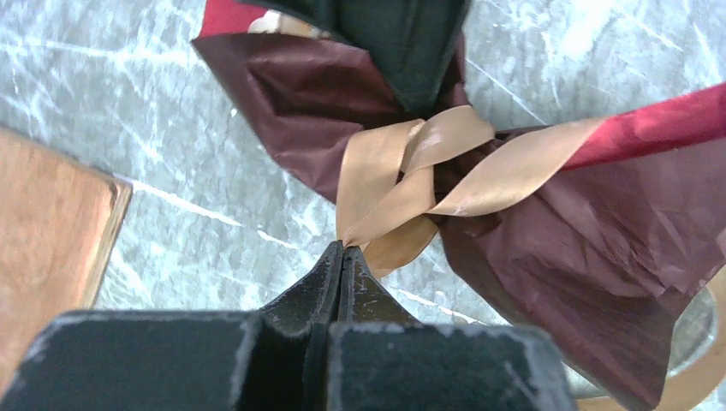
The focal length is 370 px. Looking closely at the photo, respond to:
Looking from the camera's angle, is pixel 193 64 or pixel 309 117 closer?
pixel 309 117

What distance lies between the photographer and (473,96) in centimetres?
22.4

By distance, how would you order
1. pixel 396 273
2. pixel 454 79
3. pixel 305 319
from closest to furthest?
1. pixel 305 319
2. pixel 454 79
3. pixel 396 273

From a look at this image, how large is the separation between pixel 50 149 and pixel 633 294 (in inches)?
14.32

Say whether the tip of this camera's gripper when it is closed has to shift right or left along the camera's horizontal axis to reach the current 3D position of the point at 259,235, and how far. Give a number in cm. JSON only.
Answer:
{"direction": "left", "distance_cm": 6.1}

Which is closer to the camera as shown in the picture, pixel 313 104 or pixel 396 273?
pixel 313 104

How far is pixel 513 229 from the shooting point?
162 mm

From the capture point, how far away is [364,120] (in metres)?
0.20

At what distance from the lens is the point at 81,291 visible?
0.25m

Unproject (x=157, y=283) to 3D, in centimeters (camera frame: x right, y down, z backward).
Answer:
(-14.3, 5.3, -25.6)

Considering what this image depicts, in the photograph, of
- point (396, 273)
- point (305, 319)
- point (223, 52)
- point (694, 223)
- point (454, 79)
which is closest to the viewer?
point (305, 319)

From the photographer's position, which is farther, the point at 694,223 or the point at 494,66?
the point at 494,66

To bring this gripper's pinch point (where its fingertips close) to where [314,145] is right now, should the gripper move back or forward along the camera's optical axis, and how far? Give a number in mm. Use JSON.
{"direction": "forward", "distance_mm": 43}

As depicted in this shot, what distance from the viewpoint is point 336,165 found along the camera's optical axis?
0.630ft

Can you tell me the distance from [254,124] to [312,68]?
41 millimetres

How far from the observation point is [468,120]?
0.19 metres

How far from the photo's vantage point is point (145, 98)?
25.2cm

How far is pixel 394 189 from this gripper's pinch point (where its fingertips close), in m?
0.04

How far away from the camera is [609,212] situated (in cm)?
15.7

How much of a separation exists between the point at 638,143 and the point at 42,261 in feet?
1.18

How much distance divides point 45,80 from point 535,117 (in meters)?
0.34

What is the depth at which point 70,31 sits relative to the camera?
0.845ft

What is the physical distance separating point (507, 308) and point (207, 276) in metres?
0.19

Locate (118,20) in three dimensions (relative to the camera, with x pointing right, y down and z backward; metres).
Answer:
(-0.168, -0.129, -0.252)

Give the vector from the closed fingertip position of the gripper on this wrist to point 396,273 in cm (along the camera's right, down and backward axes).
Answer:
(2.8, 2.4, -8.3)

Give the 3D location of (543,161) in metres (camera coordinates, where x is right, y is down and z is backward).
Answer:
(0.077, -0.020, -0.157)

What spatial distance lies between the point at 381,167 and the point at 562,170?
0.08 meters
